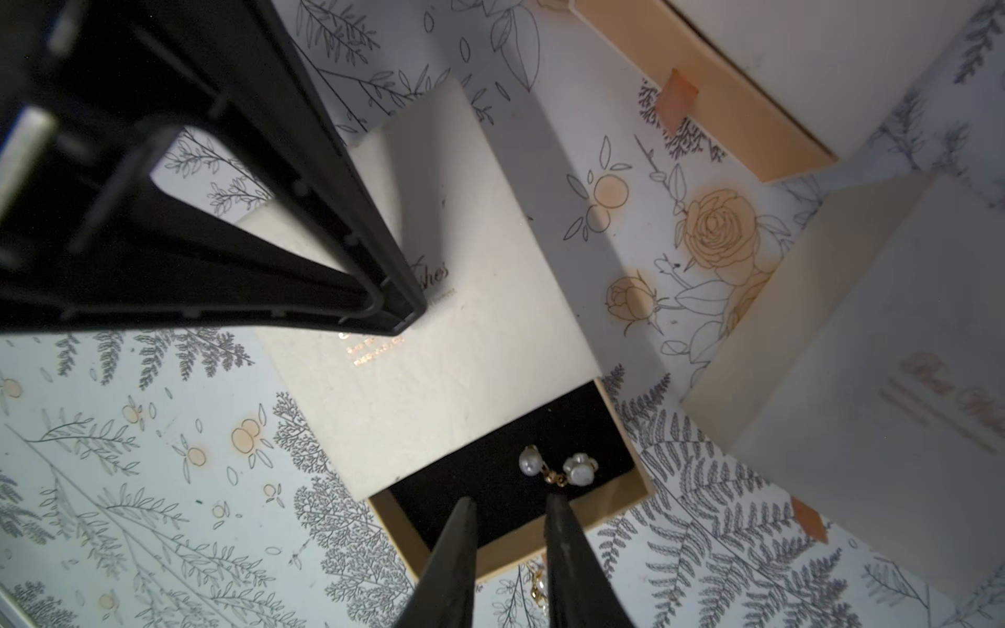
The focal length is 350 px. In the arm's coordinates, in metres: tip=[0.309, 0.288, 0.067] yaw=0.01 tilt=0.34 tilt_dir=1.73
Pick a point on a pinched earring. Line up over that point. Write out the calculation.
Pinched earring: pixel (581, 465)
Going straight down, the gripper lands at: (514, 451)
Gap right in the image ≈ 0.024 m
Gap up in the image ≈ -0.002 m
Image right, in the arm's axes = (cos(yaw), sin(yaw)) = (cos(0.01), sin(0.01)) = (1.000, 0.010)
Image up, in the arm's axes = (-sin(yaw), cos(yaw)) = (-0.010, 1.000)
Move = gap right · image right + gap up · image up = 0.024 · (1.000, 0.010) + (-0.002) · (-0.010, 1.000) = (0.024, -0.002) m
Target = tip + move = (0.309, 0.288) + (0.024, -0.002) = (0.333, 0.286) m
Distance to move = √(0.024² + (-0.002)²) = 0.024 m
Lined up before the move (within 0.02 m)? 0.024 ≥ 0.02, so no
